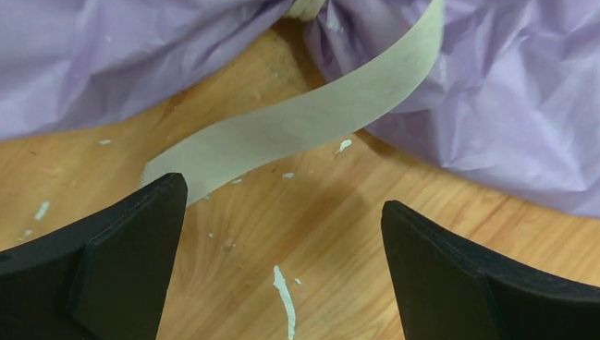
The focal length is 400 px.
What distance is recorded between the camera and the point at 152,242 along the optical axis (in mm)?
118

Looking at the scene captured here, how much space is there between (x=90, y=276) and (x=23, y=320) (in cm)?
2.1

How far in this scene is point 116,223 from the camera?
0.10 meters

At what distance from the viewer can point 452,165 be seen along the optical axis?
0.14 meters

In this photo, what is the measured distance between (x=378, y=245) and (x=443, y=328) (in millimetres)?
78

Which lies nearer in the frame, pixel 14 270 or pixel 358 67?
pixel 14 270

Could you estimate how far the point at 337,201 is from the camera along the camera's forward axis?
168 millimetres

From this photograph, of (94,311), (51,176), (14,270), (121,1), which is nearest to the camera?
(14,270)

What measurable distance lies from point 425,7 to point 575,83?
0.06 meters

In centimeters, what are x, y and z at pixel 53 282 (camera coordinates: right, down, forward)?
(-4.3, 2.0, 6.8)

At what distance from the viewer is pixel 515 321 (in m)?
0.07

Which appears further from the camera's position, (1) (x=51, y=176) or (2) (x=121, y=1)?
(1) (x=51, y=176)

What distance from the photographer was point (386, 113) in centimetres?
13.6

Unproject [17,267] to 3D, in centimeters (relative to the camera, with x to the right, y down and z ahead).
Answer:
(-4.7, 1.6, 6.4)

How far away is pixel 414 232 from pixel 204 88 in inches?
3.73

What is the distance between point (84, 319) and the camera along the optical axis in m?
0.08

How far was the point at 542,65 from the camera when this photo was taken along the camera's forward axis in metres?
0.13

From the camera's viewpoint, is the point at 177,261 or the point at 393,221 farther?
the point at 177,261

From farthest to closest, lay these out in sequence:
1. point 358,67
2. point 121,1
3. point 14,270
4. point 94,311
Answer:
1. point 358,67
2. point 121,1
3. point 94,311
4. point 14,270

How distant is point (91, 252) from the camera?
8.4 centimetres

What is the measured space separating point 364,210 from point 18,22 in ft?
0.45

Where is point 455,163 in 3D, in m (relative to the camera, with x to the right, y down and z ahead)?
(0.052, -0.002, 0.138)

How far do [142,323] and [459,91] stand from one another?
0.12 m
